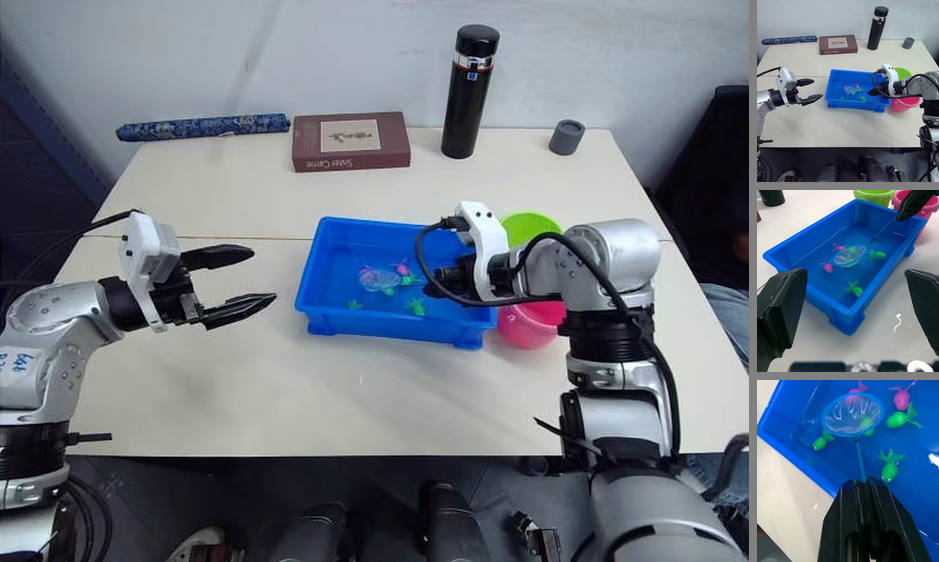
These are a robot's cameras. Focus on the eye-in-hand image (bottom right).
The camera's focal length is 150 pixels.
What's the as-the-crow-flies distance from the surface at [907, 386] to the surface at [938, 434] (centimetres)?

That's roughly 7 centimetres.

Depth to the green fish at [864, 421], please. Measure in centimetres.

The depth is 17 centimetres.

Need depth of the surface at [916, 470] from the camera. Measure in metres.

I'd estimate 0.16 metres.

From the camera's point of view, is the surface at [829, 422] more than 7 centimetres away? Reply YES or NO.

YES

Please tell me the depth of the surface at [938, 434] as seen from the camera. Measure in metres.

About 0.16 metres.

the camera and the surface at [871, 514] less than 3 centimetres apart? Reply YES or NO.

NO

